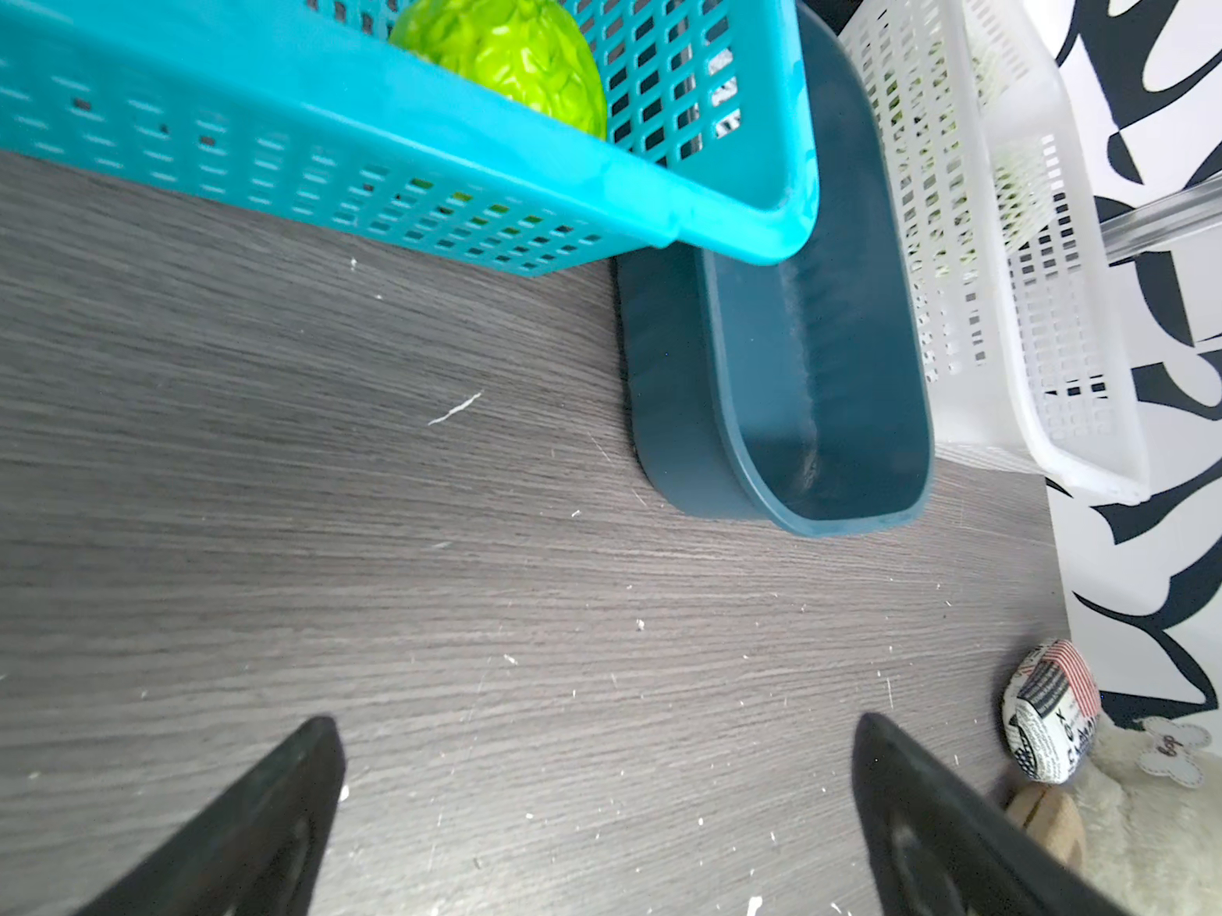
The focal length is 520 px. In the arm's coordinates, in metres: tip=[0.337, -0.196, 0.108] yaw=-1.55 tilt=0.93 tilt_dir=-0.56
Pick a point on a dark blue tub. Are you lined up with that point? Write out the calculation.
Dark blue tub: at (778, 388)
Where the gripper would land if it went straight down: (416, 686)
Offset right in the image: about 0.196 m
Offset up in the image: about 0.135 m
Image right, in the arm's axes = (cos(yaw), sin(yaw)) = (cos(-1.55), sin(-1.55)) = (0.021, -1.000)
Image up, in the arm's axes = (-sin(yaw), cos(yaw)) = (1.000, 0.021)
Move = offset right * image right + offset up * image up = 0.196 * (0.021, -1.000) + 0.135 * (1.000, 0.021) = (0.139, -0.193) m
New position = tip + move = (0.337, -0.196) + (0.139, -0.193) = (0.476, -0.389) m
Distance to move = sqrt(0.139^2 + (-0.193)^2) = 0.238 m
Lined up (within 0.02 m)? 0.238 >= 0.02, so no
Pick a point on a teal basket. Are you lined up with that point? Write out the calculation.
Teal basket: at (263, 105)
Where the gripper would land if it went straight down: (416, 686)
Offset right in the image: about -0.063 m
Offset up in the image: about 0.085 m
Image right, in the arm's axes = (cos(yaw), sin(yaw)) = (cos(-1.55), sin(-1.55)) = (0.021, -1.000)
Image up, in the arm's axes = (-sin(yaw), cos(yaw)) = (1.000, 0.021)
Move = offset right * image right + offset up * image up = -0.063 * (0.021, -1.000) + 0.085 * (1.000, 0.021) = (0.084, 0.065) m
New position = tip + move = (0.337, -0.196) + (0.084, 0.065) = (0.421, -0.131) m
Distance to move = sqrt(0.084^2 + 0.065^2) = 0.106 m
Lined up (within 0.02 m)? 0.106 >= 0.02, so no
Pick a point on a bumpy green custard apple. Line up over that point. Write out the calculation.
Bumpy green custard apple: at (513, 44)
Where the gripper would land if it went straight down: (416, 686)
Offset right in the image: about -0.012 m (measured parallel to the ground, though from here the point appears right of the landing spot)
Offset up in the image: about 0.163 m
Image right, in the arm's axes = (cos(yaw), sin(yaw)) = (cos(-1.55), sin(-1.55)) = (0.021, -1.000)
Image up, in the arm's axes = (-sin(yaw), cos(yaw)) = (1.000, 0.021)
Move = offset right * image right + offset up * image up = -0.012 * (0.021, -1.000) + 0.163 * (1.000, 0.021) = (0.163, 0.015) m
New position = tip + move = (0.337, -0.196) + (0.163, 0.015) = (0.500, -0.181) m
Distance to move = sqrt(0.163^2 + 0.015^2) = 0.164 m
Lined up already (within 0.02 m)? 0.164 >= 0.02, so no
